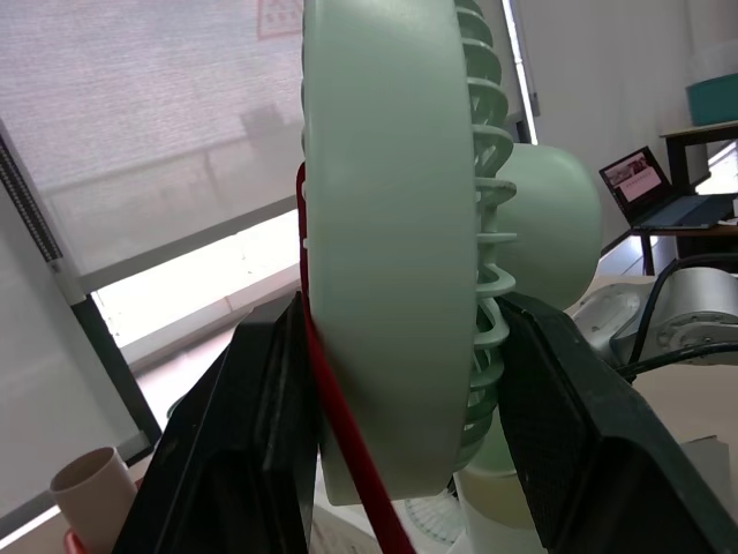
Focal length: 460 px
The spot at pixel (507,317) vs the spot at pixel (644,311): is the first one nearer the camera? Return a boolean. True
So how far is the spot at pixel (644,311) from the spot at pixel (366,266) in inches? 12.1
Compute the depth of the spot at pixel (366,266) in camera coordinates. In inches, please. 2.6
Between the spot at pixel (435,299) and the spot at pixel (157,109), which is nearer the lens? spot at pixel (435,299)
